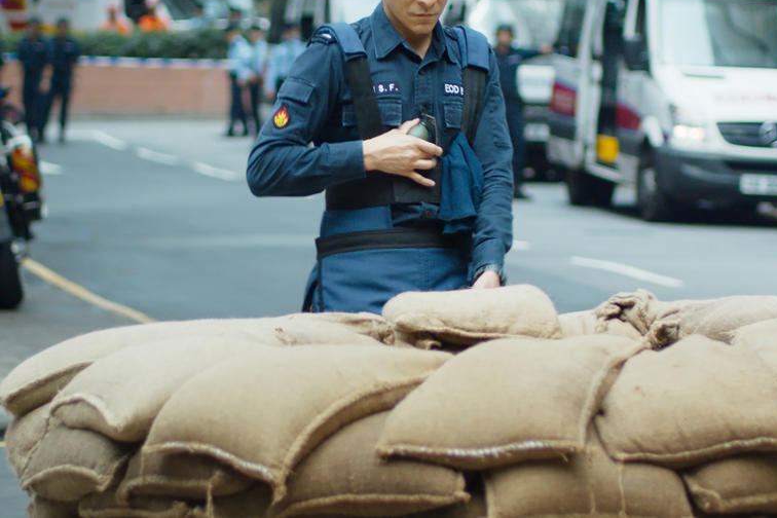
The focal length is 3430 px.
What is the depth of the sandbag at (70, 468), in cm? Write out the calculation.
Edges: (34, 449), (114, 483)
Real size ≈ 17.1 cm
Apparent size = √((114 − 34)² + (483 − 449)²) = 87 px
Distance = focal length × real size ÷ apparent size = 3430 × 17.1 ÷ 87 = 674.2 cm
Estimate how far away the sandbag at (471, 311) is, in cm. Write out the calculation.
Edges: (385, 322), (556, 310)
Real size ≈ 36.7 cm
Apparent size = √((556 − 385)² + (322 − 310)²) = 171 px
Distance = focal length × real size ÷ apparent size = 3430 × 36.7 ÷ 171 = 736.1 cm
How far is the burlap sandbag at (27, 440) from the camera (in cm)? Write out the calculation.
Edges: (49, 404), (11, 468)
Real size ≈ 15.5 cm
Apparent size = √((49 − 11)² + (468 − 404)²) = 74 px
Distance = focal length × real size ÷ apparent size = 3430 × 15.5 ÷ 74 = 718.4 cm
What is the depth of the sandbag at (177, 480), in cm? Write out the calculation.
Edges: (121, 482), (253, 481)
Real size ≈ 25.2 cm
Apparent size = √((253 − 121)² + (482 − 481)²) = 132 px
Distance = focal length × real size ÷ apparent size = 3430 × 25.2 ÷ 132 = 654.8 cm
